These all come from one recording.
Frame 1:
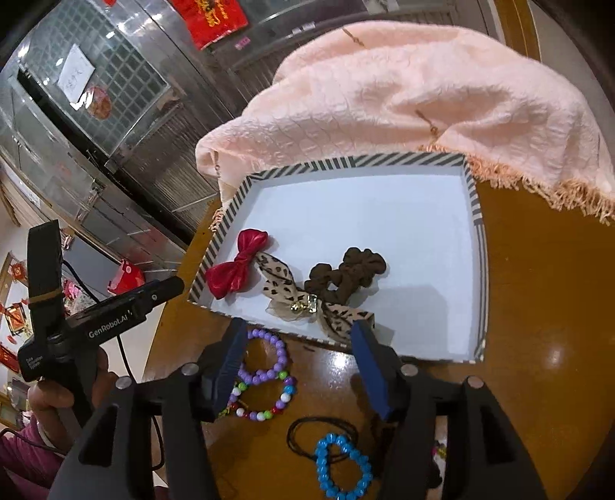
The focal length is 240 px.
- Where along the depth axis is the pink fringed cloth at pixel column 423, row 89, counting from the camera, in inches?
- approx. 8.6 in
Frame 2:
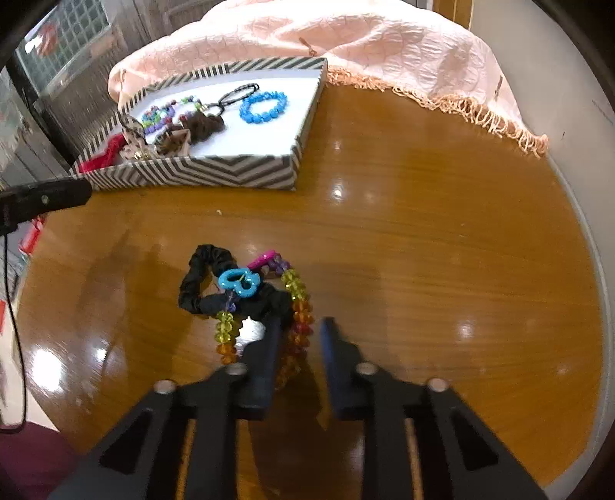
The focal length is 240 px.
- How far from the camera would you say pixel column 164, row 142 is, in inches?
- approx. 6.1 in
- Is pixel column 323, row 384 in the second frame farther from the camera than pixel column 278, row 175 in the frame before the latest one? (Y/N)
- N
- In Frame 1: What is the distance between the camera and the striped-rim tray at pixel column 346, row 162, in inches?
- approx. 11.4 in
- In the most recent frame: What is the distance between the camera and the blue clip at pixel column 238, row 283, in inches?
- approx. 5.2 in
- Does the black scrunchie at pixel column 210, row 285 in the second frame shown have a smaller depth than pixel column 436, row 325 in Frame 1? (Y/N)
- Y
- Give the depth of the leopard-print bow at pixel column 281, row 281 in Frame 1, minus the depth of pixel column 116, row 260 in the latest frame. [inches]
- 2.7 in
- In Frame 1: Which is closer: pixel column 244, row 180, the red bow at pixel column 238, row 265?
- the red bow at pixel column 238, row 265
